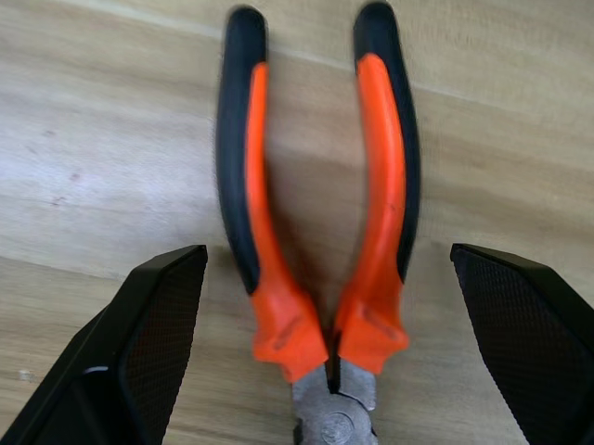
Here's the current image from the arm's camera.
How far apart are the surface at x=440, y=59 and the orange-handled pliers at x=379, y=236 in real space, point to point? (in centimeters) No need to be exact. 7 cm
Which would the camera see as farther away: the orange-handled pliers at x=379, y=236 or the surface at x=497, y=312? the orange-handled pliers at x=379, y=236
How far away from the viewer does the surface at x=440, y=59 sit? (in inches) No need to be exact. 5 in
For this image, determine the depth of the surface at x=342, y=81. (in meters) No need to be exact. 0.12 m
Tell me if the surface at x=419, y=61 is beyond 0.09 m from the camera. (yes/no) yes
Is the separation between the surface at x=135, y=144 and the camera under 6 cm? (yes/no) no
